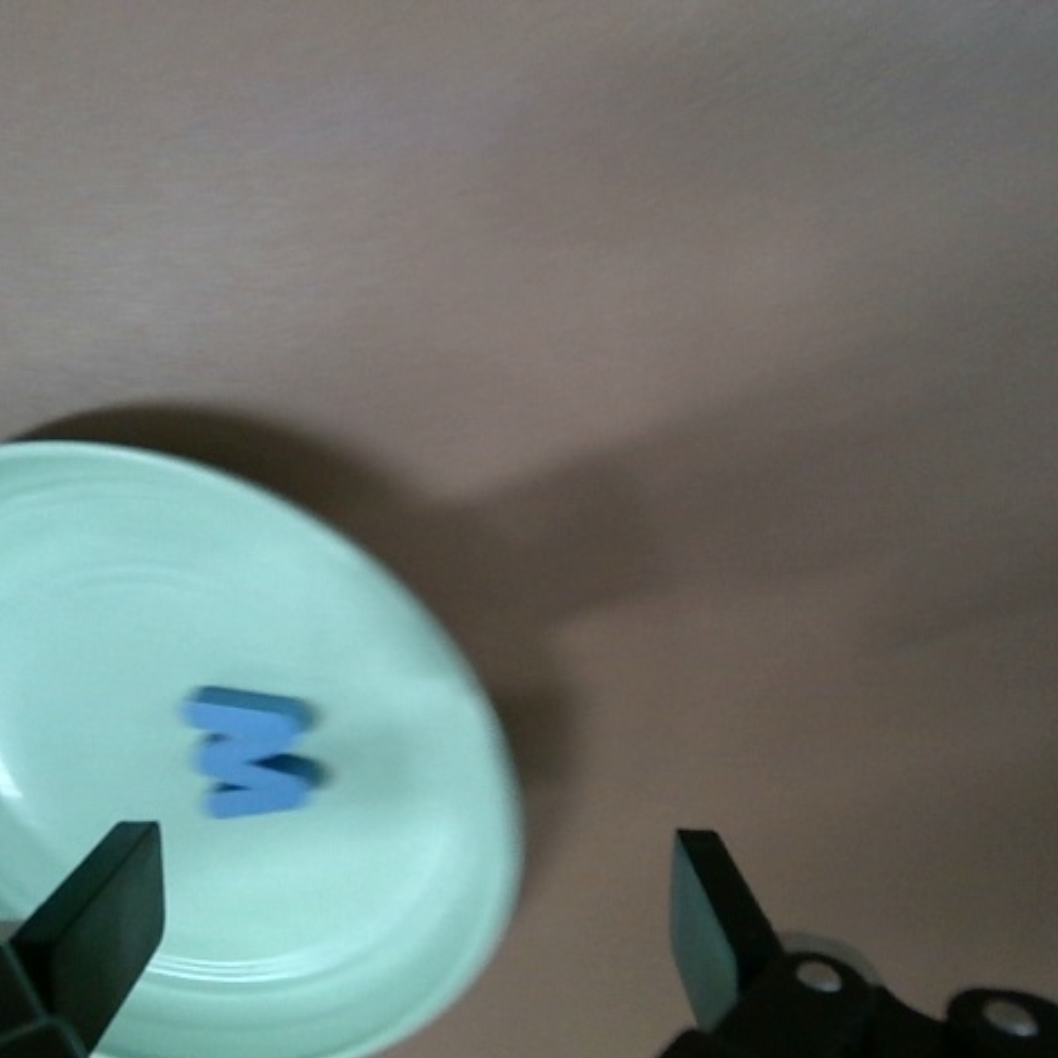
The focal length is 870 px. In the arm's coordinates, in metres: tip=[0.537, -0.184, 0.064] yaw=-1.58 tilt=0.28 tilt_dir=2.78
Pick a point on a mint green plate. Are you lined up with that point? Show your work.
Mint green plate: at (21, 581)
Spot straight below the gripper: (453, 720)
Offset right in the picture ≈ -0.116 m
Offset up in the picture ≈ 0.029 m
Picture right, in the arm's axes = (cos(yaw), sin(yaw)) = (cos(-1.58), sin(-1.58)) = (-0.009, -1.000)
Picture up, in the arm's axes = (-sin(yaw), cos(yaw)) = (1.000, -0.009)
Move = offset right × picture right + offset up × picture up = -0.116 × (-0.009, -1.000) + 0.029 × (1.000, -0.009) = (0.030, 0.116) m
Goal = tip + move = (0.537, -0.184) + (0.030, 0.116) = (0.567, -0.068) m
Length of the move = √(0.030² + 0.116²) = 0.120 m
Lined up (within 0.02 m)? 0.120 ≥ 0.02, so no
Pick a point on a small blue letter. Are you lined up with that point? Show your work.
Small blue letter: at (255, 751)
Spot straight below the gripper: (453, 720)
Offset right in the picture ≈ -0.054 m
Offset up in the picture ≈ -0.014 m
Picture right, in the arm's axes = (cos(yaw), sin(yaw)) = (cos(-1.58), sin(-1.58)) = (-0.009, -1.000)
Picture up, in the arm's axes = (-sin(yaw), cos(yaw)) = (1.000, -0.009)
Move = offset right × picture right + offset up × picture up = -0.054 × (-0.009, -1.000) + (-0.014) × (1.000, -0.009) = (-0.014, 0.054) m
Goal = tip + move = (0.537, -0.184) + (-0.014, 0.054) = (0.523, -0.130) m
Length of the move = √((-0.014)² + 0.054²) = 0.056 m
Lined up (within 0.02 m)? 0.056 ≥ 0.02, so no
